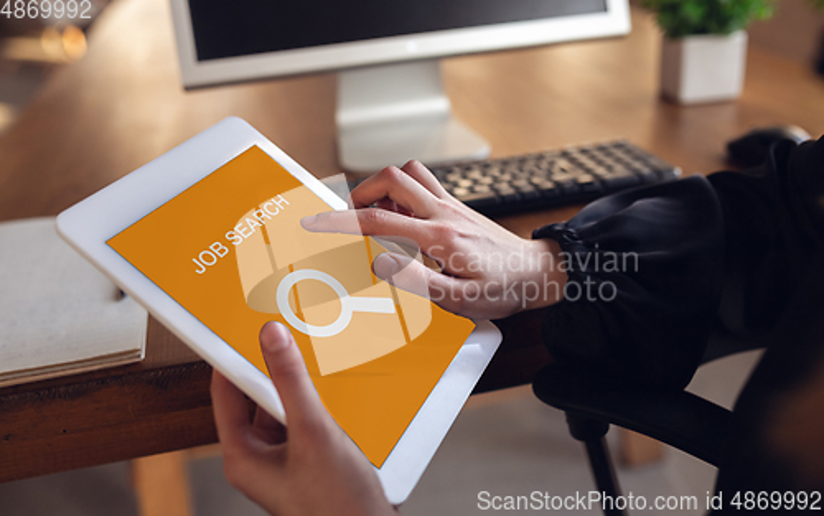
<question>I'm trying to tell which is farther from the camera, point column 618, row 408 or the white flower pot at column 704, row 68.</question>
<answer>the white flower pot at column 704, row 68</answer>
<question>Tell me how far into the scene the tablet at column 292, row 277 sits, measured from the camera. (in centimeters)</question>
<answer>about 60.0 cm</answer>
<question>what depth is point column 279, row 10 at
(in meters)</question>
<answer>about 0.886 m</answer>
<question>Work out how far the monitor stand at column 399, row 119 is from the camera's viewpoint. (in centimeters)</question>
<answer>about 100.2 cm</answer>
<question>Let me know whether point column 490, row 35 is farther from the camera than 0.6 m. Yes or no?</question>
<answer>yes</answer>
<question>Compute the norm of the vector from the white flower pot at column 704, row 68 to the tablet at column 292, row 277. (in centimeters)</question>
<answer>about 65.9 cm</answer>
